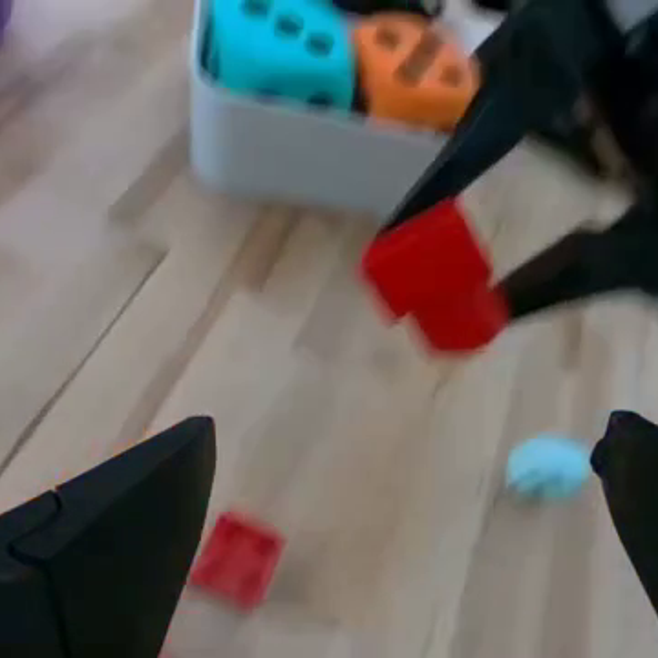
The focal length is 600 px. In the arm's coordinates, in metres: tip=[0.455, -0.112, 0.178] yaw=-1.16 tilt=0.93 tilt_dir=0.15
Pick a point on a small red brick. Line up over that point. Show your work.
Small red brick: pixel (236, 552)
Where the gripper would land: (246, 577)
Offset right in the image ≈ -0.005 m
Offset up in the image ≈ 0.009 m
Image right, in the arm's axes = (cos(yaw), sin(yaw)) = (cos(-1.16), sin(-1.16)) = (0.399, -0.917)
Image up, in the arm's axes = (-sin(yaw), cos(yaw)) = (0.917, 0.399)
Move = offset right · image right + offset up · image up = -0.005 · (0.399, -0.917) + 0.009 · (0.917, 0.399) = (0.006, 0.008) m
New position = tip + move = (0.455, -0.112) + (0.006, 0.008) = (0.461, -0.104) m
Distance to move = √(0.006² + 0.008²) = 0.010 m
Lined up before moving (within 0.02 m)? 0.010 < 0.02, so yes
